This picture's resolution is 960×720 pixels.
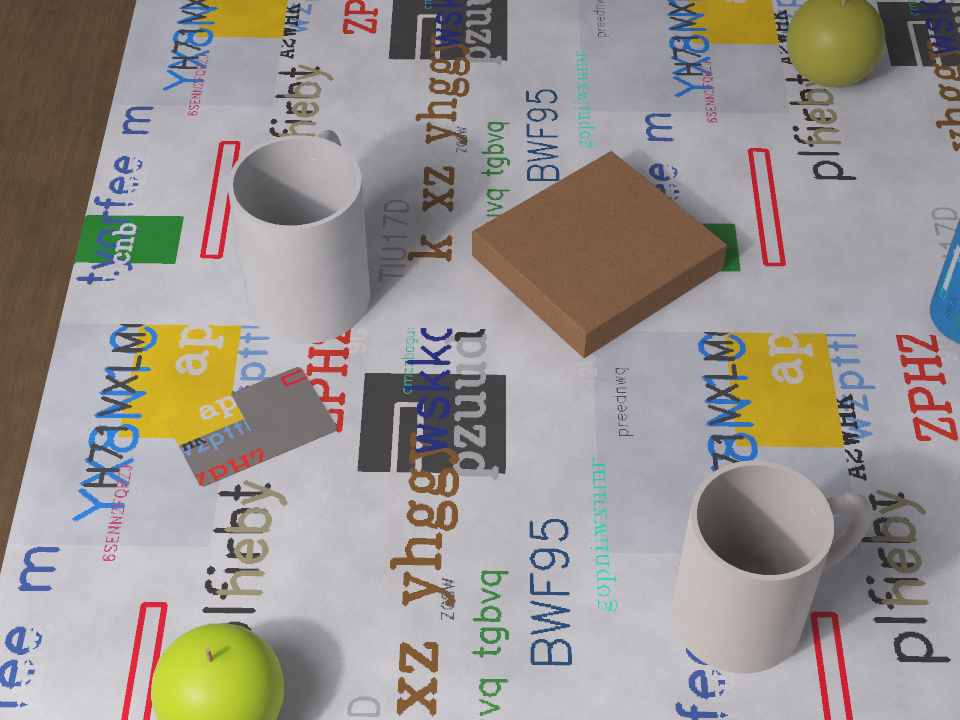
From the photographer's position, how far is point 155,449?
35.73 inches

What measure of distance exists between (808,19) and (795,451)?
33.0 cm

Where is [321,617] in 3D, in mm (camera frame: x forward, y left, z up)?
(839, 84, -137)

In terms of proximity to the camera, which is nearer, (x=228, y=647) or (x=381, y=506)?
(x=228, y=647)

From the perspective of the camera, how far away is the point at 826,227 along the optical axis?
3.353ft

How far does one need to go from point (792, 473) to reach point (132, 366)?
1.316ft

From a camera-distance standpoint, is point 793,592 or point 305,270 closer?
point 793,592

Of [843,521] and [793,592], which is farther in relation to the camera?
[843,521]

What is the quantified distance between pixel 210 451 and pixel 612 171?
31.8 cm

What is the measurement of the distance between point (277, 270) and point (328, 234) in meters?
0.040

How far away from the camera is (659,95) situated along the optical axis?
1.101 meters

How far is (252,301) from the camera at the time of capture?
0.950 meters

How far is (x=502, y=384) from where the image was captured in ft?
3.080

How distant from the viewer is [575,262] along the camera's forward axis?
0.968m

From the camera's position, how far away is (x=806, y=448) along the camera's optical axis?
2.988 feet

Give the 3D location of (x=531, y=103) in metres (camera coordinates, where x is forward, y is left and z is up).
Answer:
(1.095, -0.036, 0.178)

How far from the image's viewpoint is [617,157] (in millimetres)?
1027
